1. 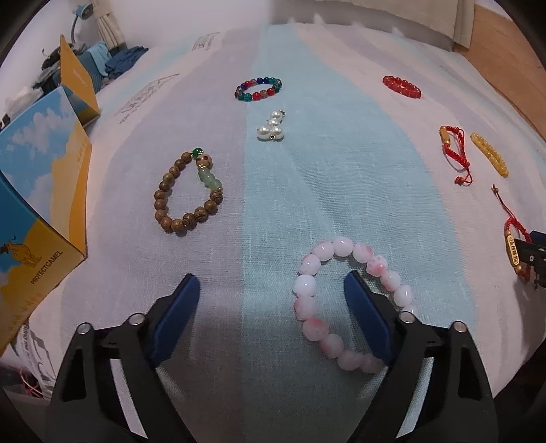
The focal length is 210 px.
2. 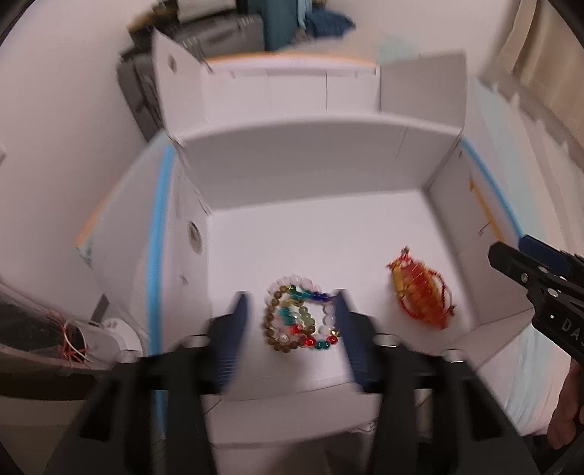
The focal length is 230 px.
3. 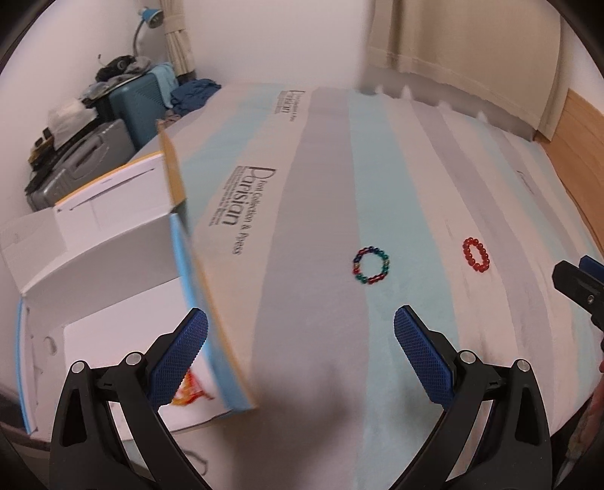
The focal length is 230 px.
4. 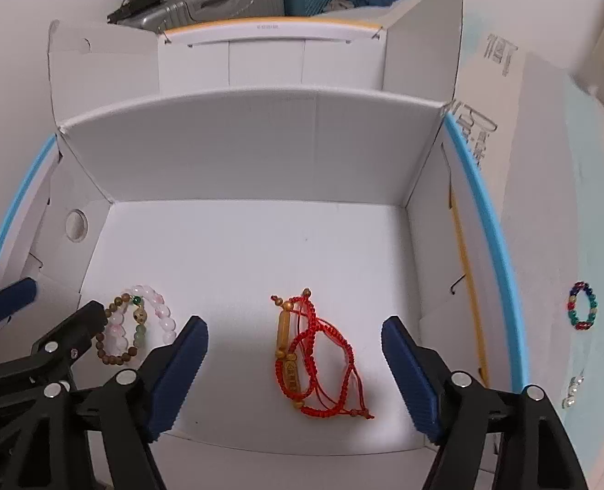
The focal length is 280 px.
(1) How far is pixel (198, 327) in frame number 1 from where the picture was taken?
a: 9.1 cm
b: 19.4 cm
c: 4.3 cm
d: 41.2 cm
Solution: a
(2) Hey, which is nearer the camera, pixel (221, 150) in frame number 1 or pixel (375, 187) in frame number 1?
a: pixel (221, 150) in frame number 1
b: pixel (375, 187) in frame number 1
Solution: b
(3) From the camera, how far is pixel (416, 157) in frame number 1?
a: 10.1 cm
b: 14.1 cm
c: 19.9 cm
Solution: b
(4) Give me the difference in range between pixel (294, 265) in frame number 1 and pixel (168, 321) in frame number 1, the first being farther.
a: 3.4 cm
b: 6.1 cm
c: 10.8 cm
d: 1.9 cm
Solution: a
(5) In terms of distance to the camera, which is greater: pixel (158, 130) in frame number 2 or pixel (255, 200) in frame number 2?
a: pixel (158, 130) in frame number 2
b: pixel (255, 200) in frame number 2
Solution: a
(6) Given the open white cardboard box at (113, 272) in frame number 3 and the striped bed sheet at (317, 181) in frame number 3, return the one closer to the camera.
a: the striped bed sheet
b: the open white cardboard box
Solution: b
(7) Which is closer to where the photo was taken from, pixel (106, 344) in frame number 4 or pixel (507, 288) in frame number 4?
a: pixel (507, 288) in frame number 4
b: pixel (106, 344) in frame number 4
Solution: a
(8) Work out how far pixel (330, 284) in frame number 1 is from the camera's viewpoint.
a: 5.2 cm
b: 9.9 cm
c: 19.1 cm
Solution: b
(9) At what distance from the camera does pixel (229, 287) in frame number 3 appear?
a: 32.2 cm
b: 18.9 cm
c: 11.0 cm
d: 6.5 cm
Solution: a
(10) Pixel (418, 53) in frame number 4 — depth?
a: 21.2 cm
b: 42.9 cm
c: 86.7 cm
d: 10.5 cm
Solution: a
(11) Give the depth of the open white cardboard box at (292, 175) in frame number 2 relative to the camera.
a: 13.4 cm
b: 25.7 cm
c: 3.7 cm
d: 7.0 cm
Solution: b
